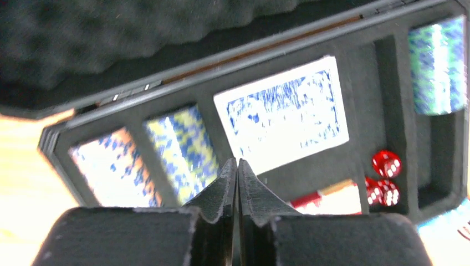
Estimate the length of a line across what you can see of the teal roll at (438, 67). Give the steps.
Real size ≈ 6.9 cm
Edges: (435, 23), (443, 114)
Apparent size = √((443 − 435)² + (114 − 23)²) = 91 px
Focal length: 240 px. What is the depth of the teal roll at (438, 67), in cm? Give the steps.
Distance = focal length × real size ÷ apparent size = 240 × 6.9 ÷ 91 = 18.2 cm
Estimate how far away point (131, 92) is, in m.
0.15
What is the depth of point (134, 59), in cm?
15.4
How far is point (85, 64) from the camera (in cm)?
14.7
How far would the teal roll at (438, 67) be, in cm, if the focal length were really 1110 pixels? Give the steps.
Distance = focal length × real size ÷ apparent size = 1110 × 6.9 ÷ 91 = 84.2 cm
